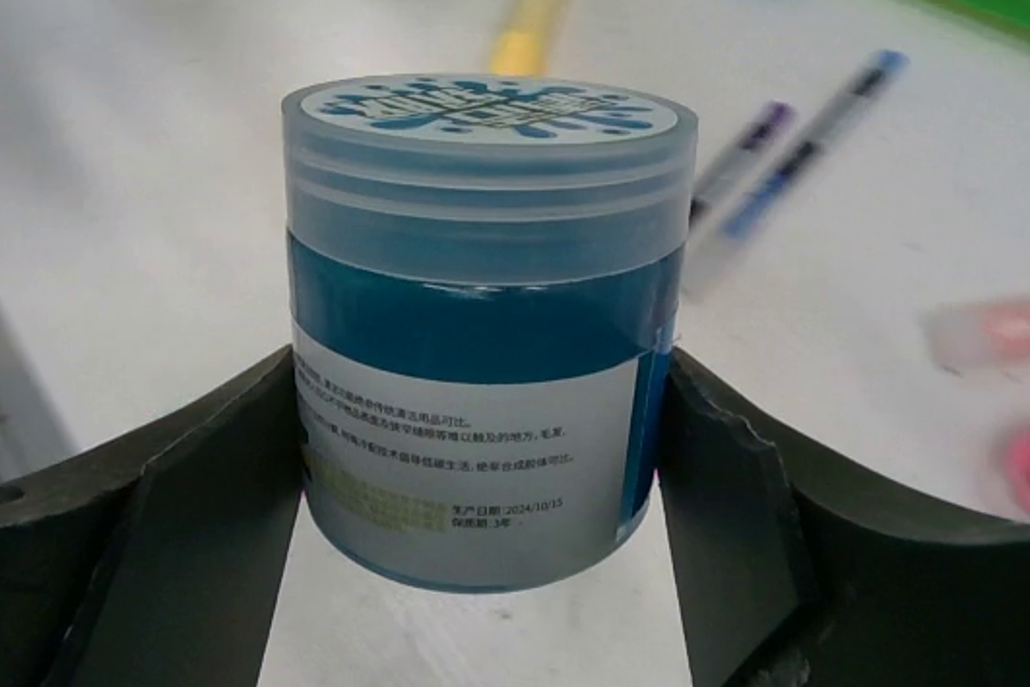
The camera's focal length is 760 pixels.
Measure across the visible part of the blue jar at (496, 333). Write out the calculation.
Physical size ≈ 5.8 cm
Endpoints: (293, 333), (672, 333)
Size in the image = 672 - 293 = 379 px
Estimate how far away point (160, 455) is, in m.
0.09
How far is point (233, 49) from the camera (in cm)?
36.7
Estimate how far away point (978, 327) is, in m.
0.29
